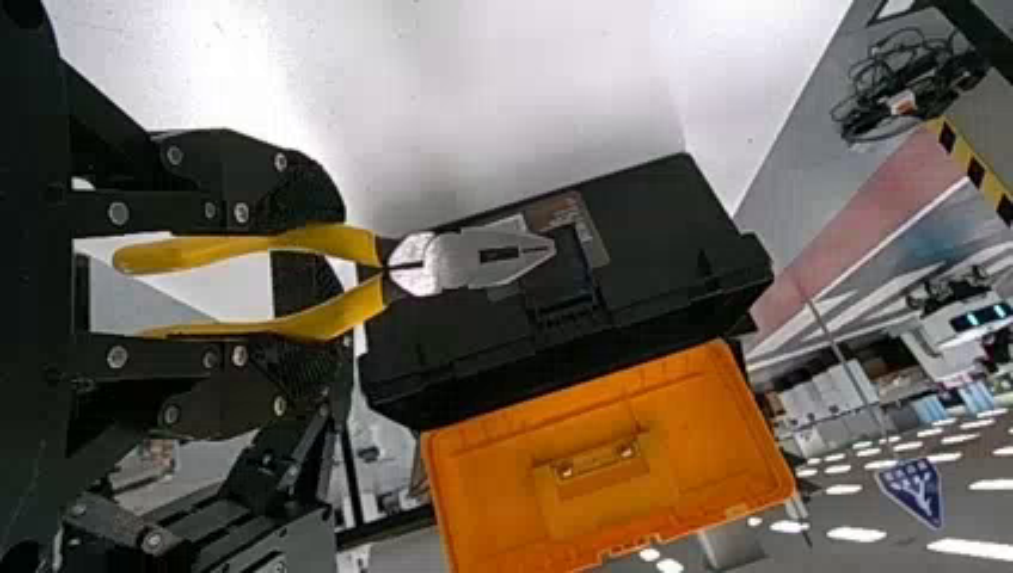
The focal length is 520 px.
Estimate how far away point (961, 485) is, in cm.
652.7
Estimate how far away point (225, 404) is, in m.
0.137
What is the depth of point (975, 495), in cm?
621.2
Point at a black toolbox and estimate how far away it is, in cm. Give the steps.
Position in the image: (655, 278)
Edge pixels: (369, 348), (739, 233)
Span in pixels = √((739 − 369)² + (348 − 233)²) = 387 px
Actual span ≈ 32.6 cm
Depth = focal length × actual span ÷ span in pixels = 520 × 32.6 ÷ 387 = 43.8 cm
